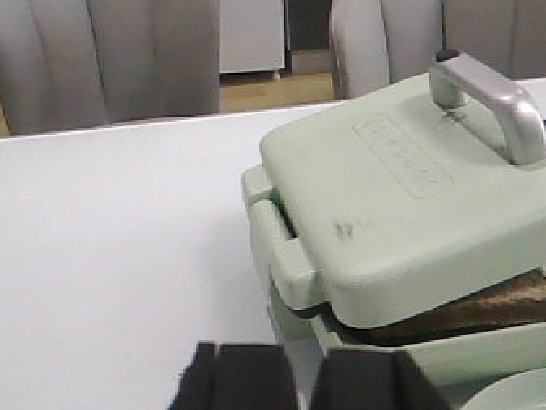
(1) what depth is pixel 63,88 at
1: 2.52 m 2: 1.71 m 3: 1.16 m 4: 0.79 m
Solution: 2
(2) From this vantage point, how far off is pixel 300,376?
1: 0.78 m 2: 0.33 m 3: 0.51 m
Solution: 3
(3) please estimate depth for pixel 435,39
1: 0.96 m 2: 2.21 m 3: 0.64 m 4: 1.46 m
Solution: 4
